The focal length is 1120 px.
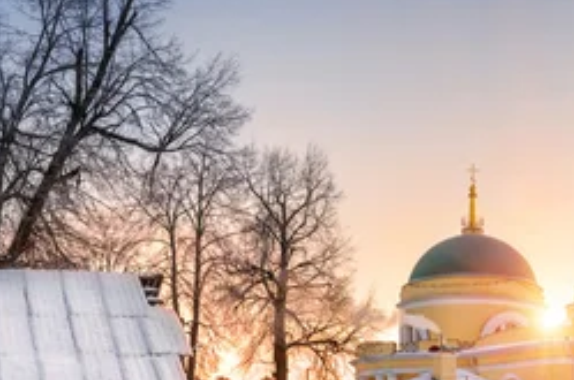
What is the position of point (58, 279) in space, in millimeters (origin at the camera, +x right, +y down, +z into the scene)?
(-3296, 1312, 16411)

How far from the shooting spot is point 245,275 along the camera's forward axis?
121 ft

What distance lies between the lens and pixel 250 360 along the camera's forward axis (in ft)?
122

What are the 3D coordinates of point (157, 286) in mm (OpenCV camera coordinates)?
(-1942, 1469, 17014)

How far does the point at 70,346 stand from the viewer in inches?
590

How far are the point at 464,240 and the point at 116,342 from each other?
41.9 metres

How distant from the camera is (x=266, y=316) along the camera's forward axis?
1464 inches

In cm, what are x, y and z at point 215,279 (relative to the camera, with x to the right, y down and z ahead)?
(-227, 288, 3585)

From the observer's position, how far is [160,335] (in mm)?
15490

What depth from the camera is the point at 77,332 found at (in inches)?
603

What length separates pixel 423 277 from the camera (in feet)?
181

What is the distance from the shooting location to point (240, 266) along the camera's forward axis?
36402 mm

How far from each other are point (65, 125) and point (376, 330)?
20.4m

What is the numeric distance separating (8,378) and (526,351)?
3306cm

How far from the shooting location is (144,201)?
23858 mm

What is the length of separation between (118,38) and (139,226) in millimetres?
5451
